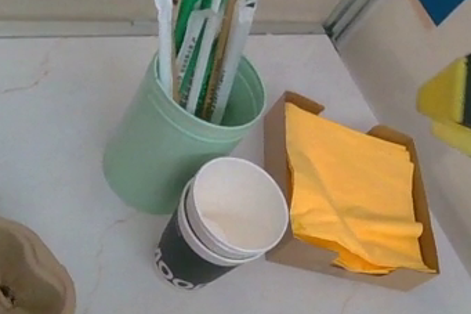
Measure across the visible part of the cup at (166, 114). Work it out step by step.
Physical span ≈ 8.6 cm
Endpoints: (138, 89), (215, 156)
Span in the image = √((215 - 138)² + (156 - 89)²) = 102 px
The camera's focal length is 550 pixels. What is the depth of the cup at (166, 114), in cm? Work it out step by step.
Distance from the camera = focal length × physical span / span in the image = 550 × 8.6 / 102 = 46.4 cm
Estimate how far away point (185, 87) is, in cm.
48.4
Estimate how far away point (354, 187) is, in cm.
67.1
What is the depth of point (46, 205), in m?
0.499
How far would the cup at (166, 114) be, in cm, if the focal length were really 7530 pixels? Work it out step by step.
Distance from the camera = focal length × physical span / span in the image = 7530 × 8.6 / 102 = 634.9 cm
